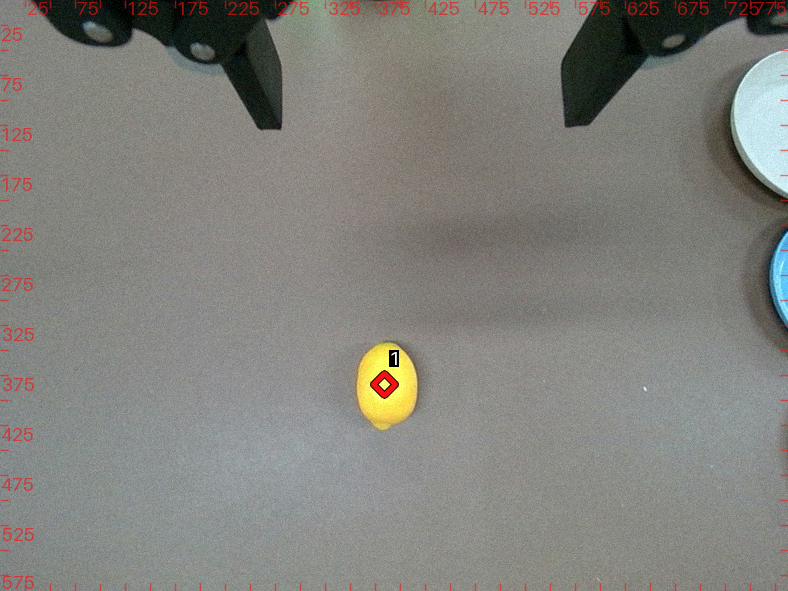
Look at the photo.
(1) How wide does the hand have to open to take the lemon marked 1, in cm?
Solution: It measures about 6.5 centimeters.
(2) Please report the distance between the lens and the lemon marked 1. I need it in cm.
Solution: The camera is 48.4 centimeters from the lemon marked 1.
